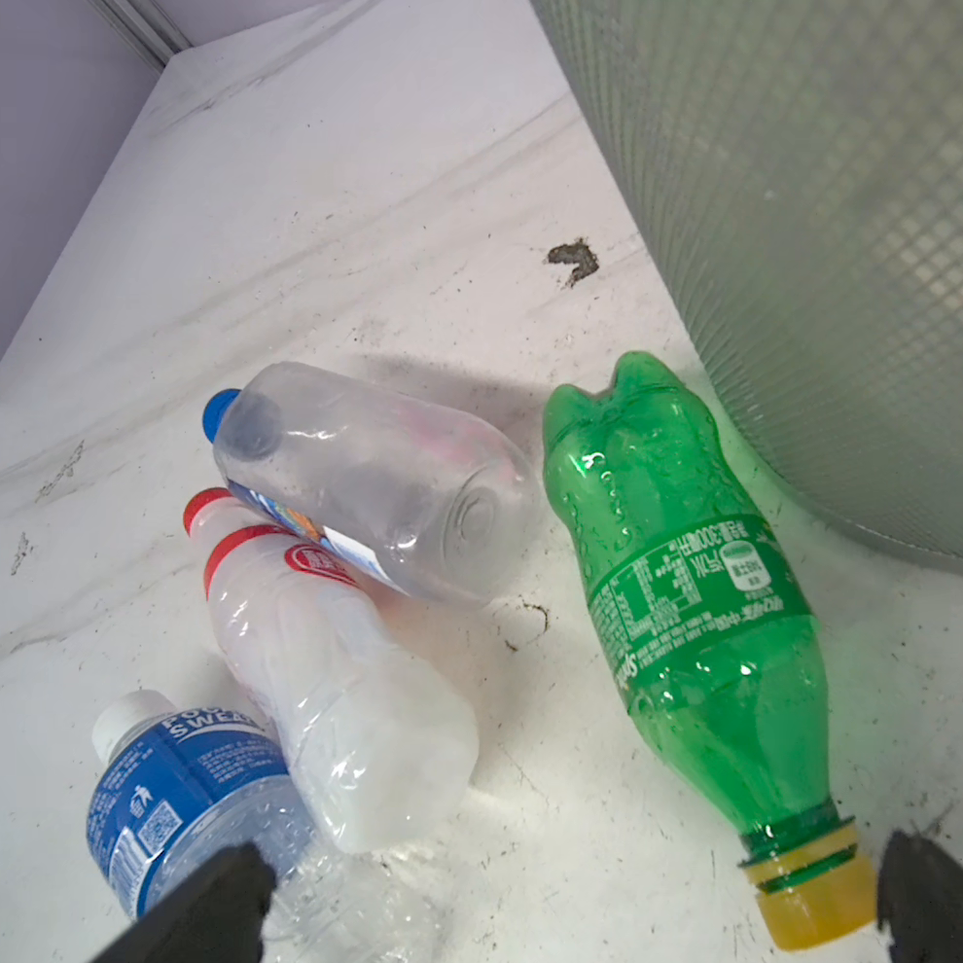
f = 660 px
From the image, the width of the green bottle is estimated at 2 inches.
